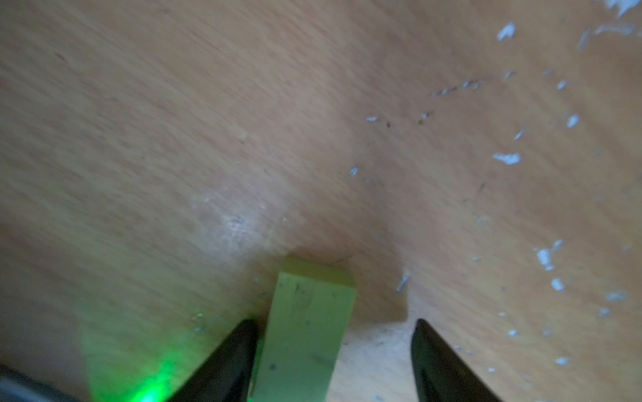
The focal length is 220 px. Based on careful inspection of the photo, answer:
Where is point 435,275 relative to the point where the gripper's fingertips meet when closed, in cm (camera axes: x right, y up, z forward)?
(4.7, 2.1, 0.4)

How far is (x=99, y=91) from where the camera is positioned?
77mm

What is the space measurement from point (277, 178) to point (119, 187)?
0.188 feet

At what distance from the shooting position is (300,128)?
8.5 centimetres

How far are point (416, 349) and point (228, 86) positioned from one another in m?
0.116

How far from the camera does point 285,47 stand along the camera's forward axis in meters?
0.080

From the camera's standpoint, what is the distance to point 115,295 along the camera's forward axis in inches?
3.50

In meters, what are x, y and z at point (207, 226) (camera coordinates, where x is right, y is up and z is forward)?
(-0.047, -0.009, 0.087)

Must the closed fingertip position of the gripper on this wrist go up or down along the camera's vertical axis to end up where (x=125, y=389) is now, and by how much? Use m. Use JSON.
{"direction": "down", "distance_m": 0.024}

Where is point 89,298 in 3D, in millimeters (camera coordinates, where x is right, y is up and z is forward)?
(-94, -35, 88)

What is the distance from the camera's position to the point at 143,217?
0.085 metres

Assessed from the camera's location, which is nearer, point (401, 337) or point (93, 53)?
point (93, 53)

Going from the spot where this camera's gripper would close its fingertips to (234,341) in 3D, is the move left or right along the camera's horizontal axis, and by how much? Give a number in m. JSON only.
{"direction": "left", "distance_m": 0.033}

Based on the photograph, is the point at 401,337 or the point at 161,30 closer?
the point at 161,30

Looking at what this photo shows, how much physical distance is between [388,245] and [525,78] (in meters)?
0.082

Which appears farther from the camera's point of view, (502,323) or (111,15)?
(502,323)

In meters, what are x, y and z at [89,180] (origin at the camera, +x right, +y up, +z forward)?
(-0.087, 0.008, 0.081)

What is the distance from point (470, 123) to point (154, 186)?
12.4 centimetres

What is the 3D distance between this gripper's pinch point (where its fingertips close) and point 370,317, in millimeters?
19

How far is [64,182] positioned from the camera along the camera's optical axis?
8.1 centimetres

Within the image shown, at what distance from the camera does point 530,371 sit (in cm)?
11.2

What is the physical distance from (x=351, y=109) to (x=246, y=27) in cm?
4.5

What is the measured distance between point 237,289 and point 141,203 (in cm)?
4.7

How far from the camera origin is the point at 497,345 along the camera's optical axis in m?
0.108

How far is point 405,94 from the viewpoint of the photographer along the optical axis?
0.283 ft
